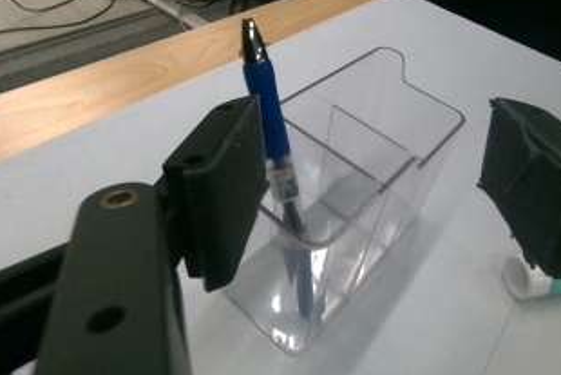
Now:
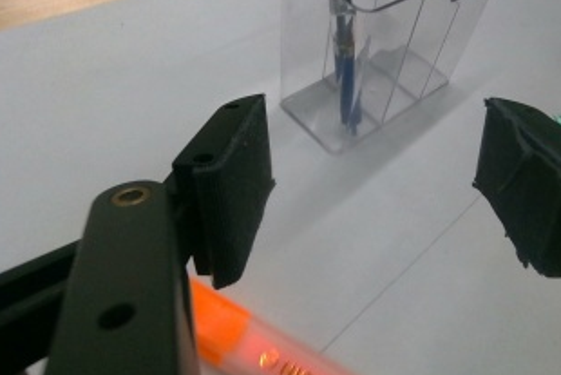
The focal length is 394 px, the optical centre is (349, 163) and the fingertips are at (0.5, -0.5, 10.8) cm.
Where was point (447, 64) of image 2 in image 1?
[418, 193]
